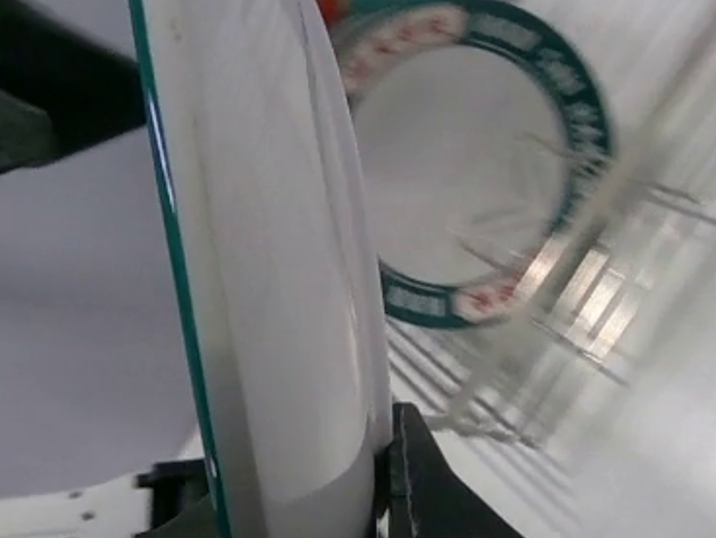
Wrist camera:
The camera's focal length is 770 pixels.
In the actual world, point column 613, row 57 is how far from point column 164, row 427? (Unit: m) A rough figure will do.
0.57 meters
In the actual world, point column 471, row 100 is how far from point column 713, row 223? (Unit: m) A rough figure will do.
0.16 meters
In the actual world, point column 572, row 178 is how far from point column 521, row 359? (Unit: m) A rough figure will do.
0.12 meters
